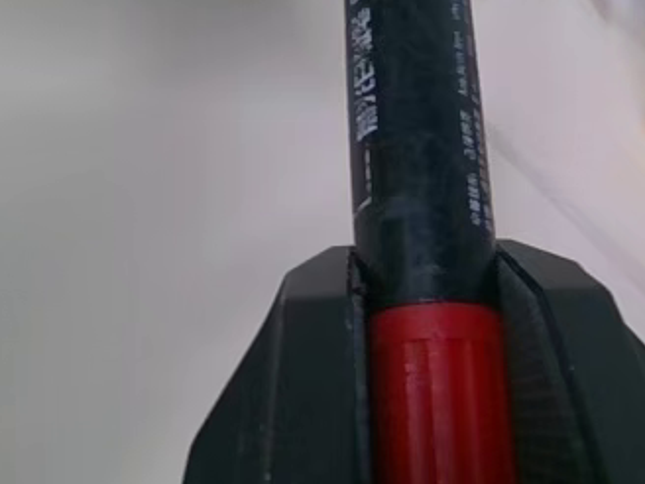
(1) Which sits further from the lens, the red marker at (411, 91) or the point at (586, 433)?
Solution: My answer is the red marker at (411, 91).
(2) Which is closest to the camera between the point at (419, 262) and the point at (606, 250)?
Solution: The point at (419, 262), I think.
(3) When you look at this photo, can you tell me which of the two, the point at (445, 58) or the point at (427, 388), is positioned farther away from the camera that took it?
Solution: The farther one is the point at (445, 58).
